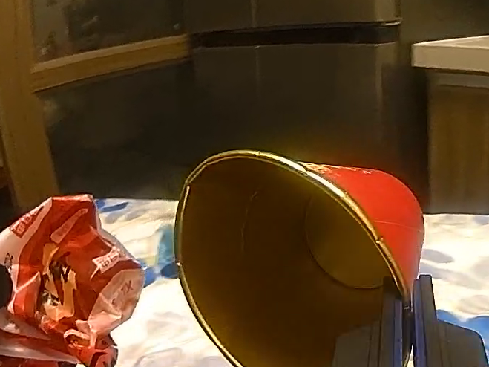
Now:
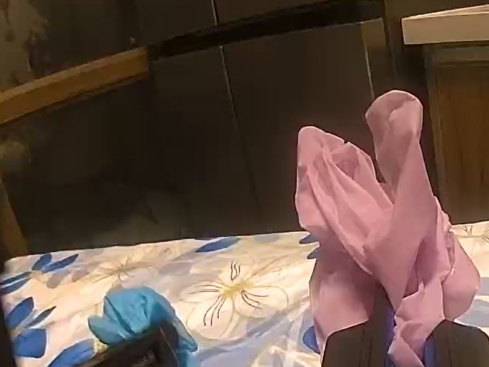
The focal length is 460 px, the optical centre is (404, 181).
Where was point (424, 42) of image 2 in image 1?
[428, 66]
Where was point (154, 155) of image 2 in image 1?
[183, 131]
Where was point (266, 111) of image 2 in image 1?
[289, 107]
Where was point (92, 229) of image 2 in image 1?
[119, 190]
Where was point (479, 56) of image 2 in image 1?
[474, 83]
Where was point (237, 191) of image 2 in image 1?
hidden
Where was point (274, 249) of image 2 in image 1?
hidden
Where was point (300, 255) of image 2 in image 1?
hidden
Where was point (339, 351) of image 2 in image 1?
on the gripper
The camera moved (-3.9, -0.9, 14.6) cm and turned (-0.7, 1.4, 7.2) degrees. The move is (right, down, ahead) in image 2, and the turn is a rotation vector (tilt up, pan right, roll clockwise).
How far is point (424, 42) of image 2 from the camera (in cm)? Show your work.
Same point in image 1: (428, 66)
Lens distortion: small
Corrected for the turn = (428, 66) rotated by (0.7, -1.4, -7.2) degrees = (402, 59)
Disparity in x = 402 − 424 = -22 px
Pixels from centre = 402 − 404 = -2 px
Depth = (focal length × move right − pixels from centre × move ahead) / disparity = (460 × (-3.9) − (-2) × 14.6) / (-22) = (-1794 − (-29.2)) / (-22) = -1764.8 / (-22) = 80.2 cm
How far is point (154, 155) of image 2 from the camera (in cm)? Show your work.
Same point in image 1: (183, 131)
Lens distortion: too large to triangulate
Depth by eye ≈ 119.6 cm
